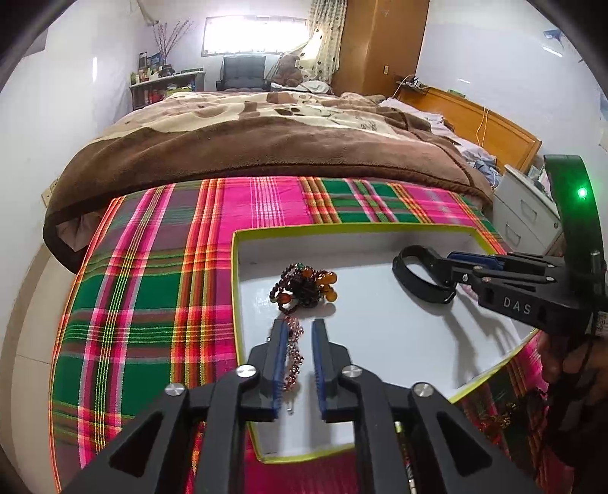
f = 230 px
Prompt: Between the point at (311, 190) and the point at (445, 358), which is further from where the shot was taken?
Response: the point at (311, 190)

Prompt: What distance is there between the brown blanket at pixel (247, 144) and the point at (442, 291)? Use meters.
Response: 0.562 m

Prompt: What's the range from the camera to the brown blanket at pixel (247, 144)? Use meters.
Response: 0.539 m

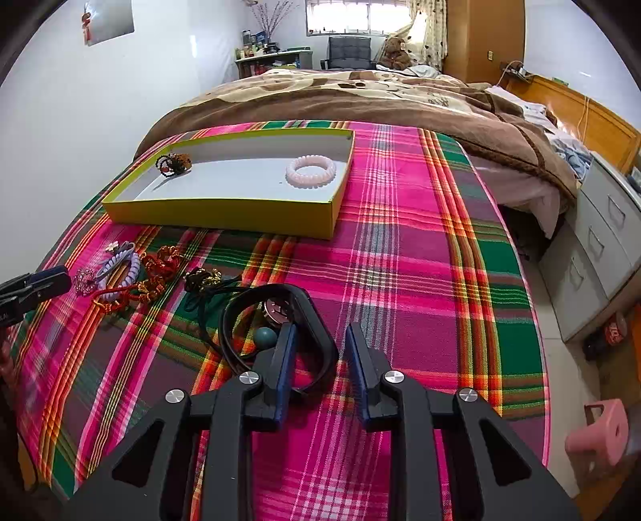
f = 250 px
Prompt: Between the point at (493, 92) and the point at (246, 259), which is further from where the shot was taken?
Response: the point at (493, 92)

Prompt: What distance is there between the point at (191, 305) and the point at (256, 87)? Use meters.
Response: 0.996 m

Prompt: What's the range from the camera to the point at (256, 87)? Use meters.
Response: 0.776 m

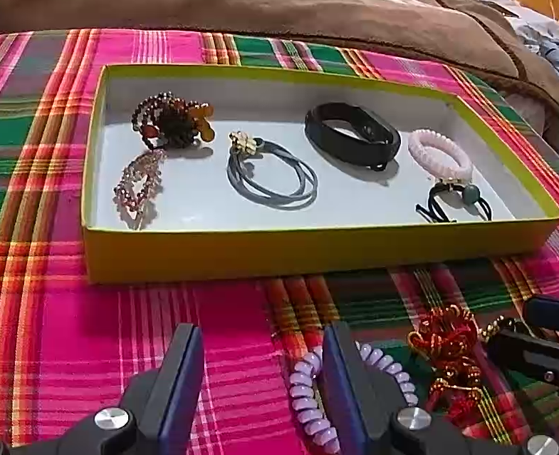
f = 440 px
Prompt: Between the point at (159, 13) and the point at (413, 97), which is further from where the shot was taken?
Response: the point at (159, 13)

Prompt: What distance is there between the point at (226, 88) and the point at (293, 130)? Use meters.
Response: 0.054 m

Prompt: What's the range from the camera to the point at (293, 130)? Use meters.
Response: 0.294 m

